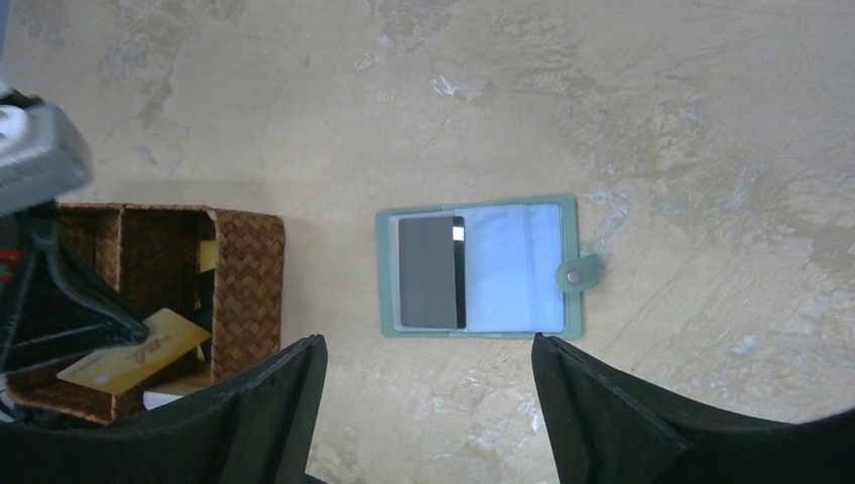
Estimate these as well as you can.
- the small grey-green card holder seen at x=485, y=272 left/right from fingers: right by 4 cm
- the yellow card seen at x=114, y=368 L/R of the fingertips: left
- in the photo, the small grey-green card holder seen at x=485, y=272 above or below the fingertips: above
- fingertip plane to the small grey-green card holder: 15 cm
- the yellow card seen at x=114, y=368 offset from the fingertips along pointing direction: 10 cm
